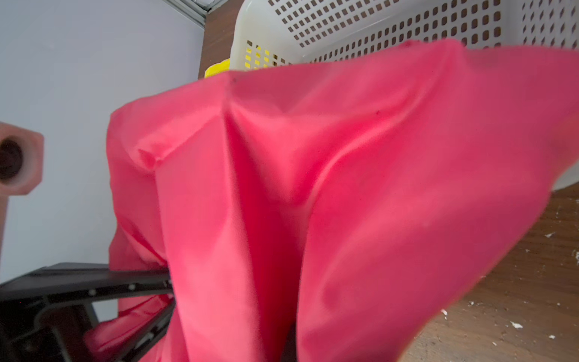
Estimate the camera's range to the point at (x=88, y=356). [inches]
I'd estimate 5 inches.
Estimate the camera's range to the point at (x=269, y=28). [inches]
I'd estimate 15 inches.
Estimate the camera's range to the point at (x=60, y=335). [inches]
I'd estimate 4 inches.
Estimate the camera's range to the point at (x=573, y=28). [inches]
I'd estimate 6 inches.
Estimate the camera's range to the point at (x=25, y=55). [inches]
I'd estimate 20 inches.
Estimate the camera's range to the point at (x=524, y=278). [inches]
I'd estimate 8 inches.
